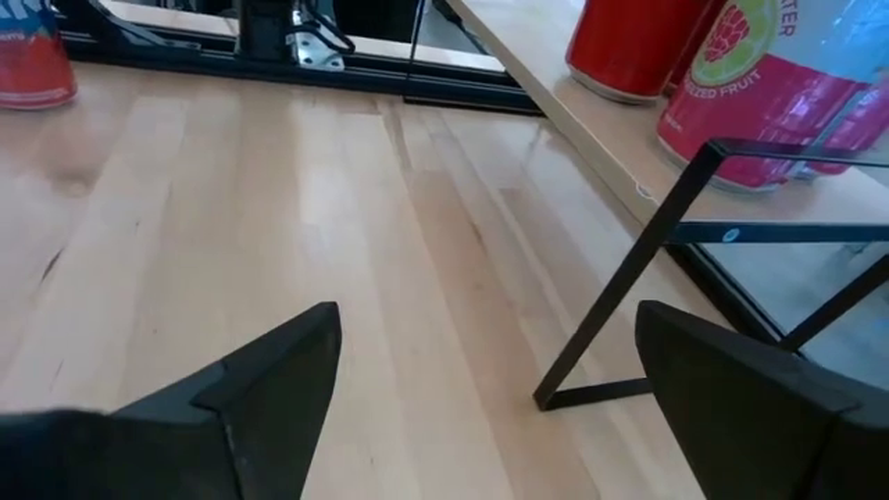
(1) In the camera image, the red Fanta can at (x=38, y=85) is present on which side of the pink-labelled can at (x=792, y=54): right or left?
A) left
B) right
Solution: A) left
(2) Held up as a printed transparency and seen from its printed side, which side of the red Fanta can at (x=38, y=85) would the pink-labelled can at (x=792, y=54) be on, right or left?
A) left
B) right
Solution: B) right
